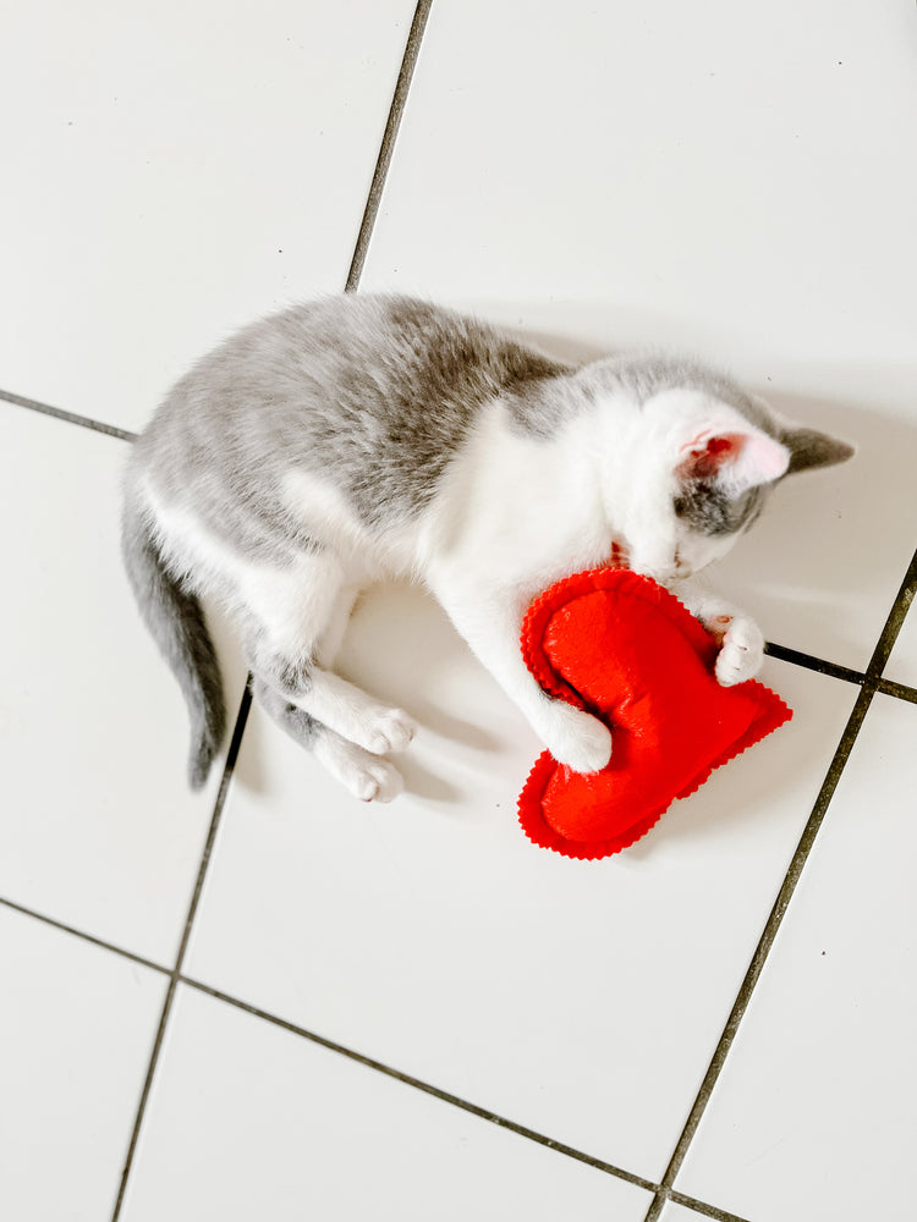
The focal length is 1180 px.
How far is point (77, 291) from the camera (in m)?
0.675
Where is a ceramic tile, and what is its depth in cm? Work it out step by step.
Pixel: (505, 907)
Opposite edges: (217, 858), (754, 941)
Apparent size = √((754 − 217)² + (941 − 858)²) = 543 px
True size ≈ 31.0 cm
Distance = focal length × true size / apparent size = 1180 × 31.0 / 543 = 67.4 cm
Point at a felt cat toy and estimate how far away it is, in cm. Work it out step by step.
Pixel: (638, 703)
Opposite edges: (616, 852), (643, 578)
Apparent size = √((643 − 616)² + (852 − 578)²) = 275 px
True size ≈ 14.0 cm
Distance = focal length × true size / apparent size = 1180 × 14.0 / 275 = 60.1 cm
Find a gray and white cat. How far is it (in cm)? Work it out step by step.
Pixel: (427, 506)
Opposite edges: (124, 545), (847, 447)
Apparent size = √((847 − 124)² + (545 − 447)²) = 730 px
True size ≈ 36.4 cm
Distance = focal length × true size / apparent size = 1180 × 36.4 / 730 = 58.8 cm
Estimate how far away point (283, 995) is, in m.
0.698
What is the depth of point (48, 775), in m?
0.710
